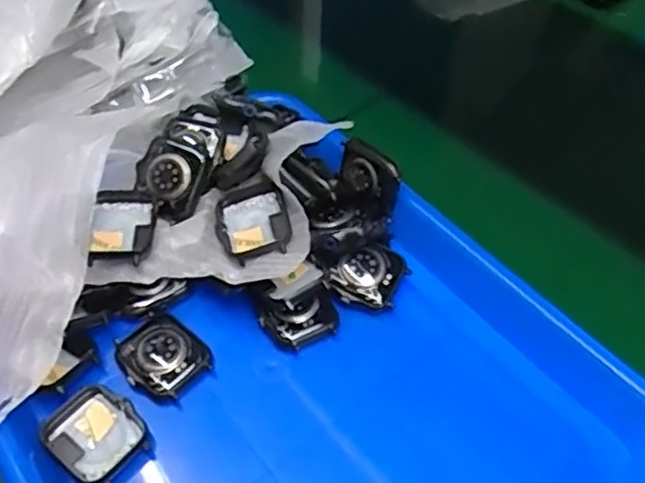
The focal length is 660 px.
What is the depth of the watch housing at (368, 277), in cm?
36.1
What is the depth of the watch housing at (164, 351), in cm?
33.9
